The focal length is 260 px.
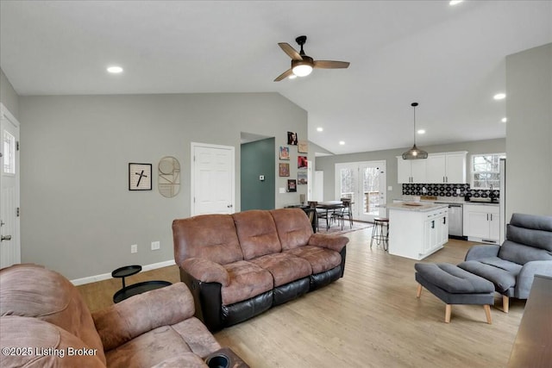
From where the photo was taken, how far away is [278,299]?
8.94 feet

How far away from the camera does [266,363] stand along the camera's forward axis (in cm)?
197

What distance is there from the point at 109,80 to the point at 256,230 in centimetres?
262

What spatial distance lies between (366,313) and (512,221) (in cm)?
234

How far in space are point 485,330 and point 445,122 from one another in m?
4.88

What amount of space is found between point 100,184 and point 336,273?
3.53 m

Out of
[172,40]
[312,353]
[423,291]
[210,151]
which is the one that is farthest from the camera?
[210,151]

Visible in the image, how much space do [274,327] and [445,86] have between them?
482cm

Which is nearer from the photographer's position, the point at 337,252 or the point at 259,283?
the point at 259,283

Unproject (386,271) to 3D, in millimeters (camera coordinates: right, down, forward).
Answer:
(1719, 1351, 3963)

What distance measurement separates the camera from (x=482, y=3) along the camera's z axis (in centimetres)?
272

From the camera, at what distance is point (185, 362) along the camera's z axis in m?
1.02

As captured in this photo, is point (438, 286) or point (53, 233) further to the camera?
point (53, 233)

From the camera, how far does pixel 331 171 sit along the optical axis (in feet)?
32.8

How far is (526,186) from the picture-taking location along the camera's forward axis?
3.54 metres

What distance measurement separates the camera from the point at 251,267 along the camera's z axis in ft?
9.02

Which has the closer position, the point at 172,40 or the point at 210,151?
the point at 172,40

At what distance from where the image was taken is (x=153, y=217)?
411cm

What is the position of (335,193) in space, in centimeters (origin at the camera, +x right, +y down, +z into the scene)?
(226, 36, 978)

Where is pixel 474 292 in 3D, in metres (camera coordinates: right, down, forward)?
(1.89, 1.03, 2.42)

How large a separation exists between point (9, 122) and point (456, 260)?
665 centimetres

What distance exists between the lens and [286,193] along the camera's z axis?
5.79 m

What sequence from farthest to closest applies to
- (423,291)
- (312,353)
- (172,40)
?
(423,291) > (172,40) > (312,353)
